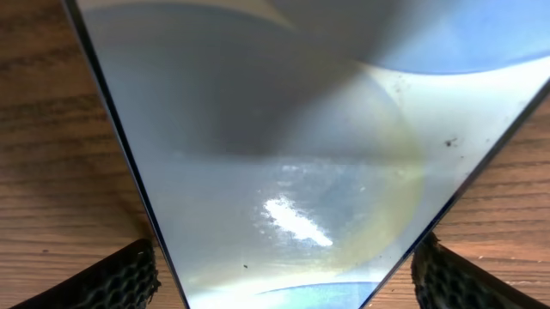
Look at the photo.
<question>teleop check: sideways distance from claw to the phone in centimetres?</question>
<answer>0.9 cm right</answer>
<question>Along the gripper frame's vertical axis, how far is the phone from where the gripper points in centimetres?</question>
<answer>5.5 cm up</answer>
